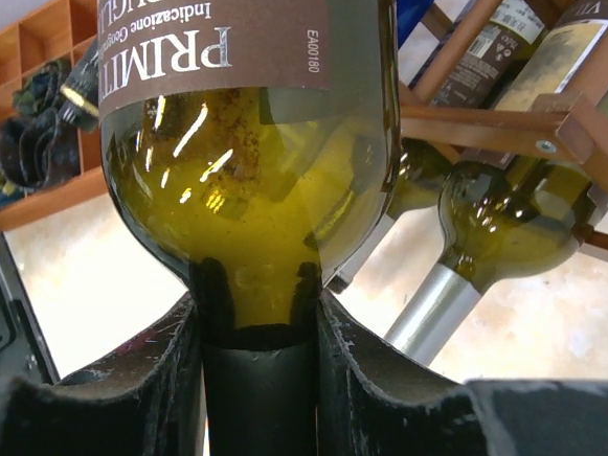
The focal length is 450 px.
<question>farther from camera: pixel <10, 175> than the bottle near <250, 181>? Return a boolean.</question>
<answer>true</answer>
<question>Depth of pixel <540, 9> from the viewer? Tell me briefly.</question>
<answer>The estimated depth of pixel <540, 9> from the camera is 28.1 cm.</answer>
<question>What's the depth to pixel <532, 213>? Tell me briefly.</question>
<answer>Along the camera's viewing axis, pixel <532, 213> is 22.2 cm out.</answer>
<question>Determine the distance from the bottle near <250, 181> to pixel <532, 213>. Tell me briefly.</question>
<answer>Pixel <532, 213> lies at a distance from the bottle near <250, 181> of about 18.0 cm.</answer>
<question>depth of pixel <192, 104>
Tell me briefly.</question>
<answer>Measured from the camera, pixel <192, 104> is 8.3 cm away.</answer>
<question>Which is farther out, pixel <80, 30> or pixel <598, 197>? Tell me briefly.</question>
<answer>Of pixel <80, 30> and pixel <598, 197>, the one sitting further away is pixel <80, 30>.</answer>
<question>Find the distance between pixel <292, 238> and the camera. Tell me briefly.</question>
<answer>Pixel <292, 238> appears at a camera distance of 9.5 cm.</answer>
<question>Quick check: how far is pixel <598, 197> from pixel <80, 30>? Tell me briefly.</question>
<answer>The direct distance between pixel <598, 197> and pixel <80, 30> works out to 56.6 cm.</answer>
